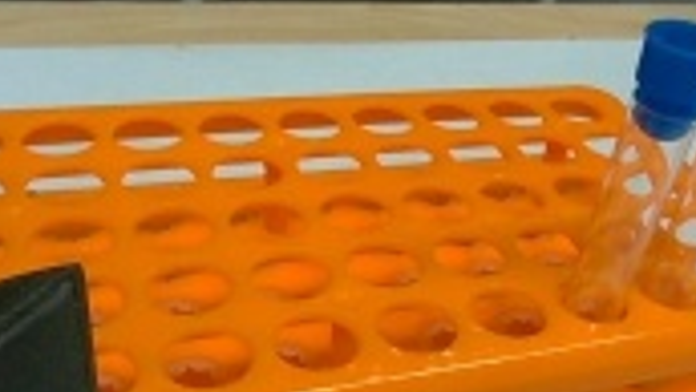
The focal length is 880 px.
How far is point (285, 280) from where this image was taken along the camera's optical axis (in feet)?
0.676

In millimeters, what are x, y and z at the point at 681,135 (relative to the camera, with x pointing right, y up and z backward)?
(66, 12, -169)

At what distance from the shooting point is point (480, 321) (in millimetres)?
202

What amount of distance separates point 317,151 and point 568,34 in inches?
12.58

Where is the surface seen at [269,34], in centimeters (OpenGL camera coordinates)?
(-4.0, 8.4, -47.4)

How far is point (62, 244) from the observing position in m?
0.207

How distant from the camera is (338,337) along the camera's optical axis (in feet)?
0.624

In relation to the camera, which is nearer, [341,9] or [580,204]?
[580,204]

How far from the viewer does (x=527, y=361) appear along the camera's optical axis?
184 mm

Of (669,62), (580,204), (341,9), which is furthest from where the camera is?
(341,9)

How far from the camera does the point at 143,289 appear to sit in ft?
0.635

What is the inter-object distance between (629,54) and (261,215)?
29.6 centimetres

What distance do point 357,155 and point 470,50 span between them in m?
0.204

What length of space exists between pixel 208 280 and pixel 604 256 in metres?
0.089

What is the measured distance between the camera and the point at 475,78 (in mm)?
408

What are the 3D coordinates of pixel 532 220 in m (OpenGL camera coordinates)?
(0.049, -0.007, -0.231)

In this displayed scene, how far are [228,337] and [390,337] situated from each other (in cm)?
3.6

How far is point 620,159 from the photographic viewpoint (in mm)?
179

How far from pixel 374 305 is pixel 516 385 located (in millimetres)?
36

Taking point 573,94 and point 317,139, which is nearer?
point 317,139

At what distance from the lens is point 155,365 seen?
17.5 centimetres

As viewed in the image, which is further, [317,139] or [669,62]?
[317,139]

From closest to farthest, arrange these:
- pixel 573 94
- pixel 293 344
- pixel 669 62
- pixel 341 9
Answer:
pixel 669 62, pixel 293 344, pixel 573 94, pixel 341 9
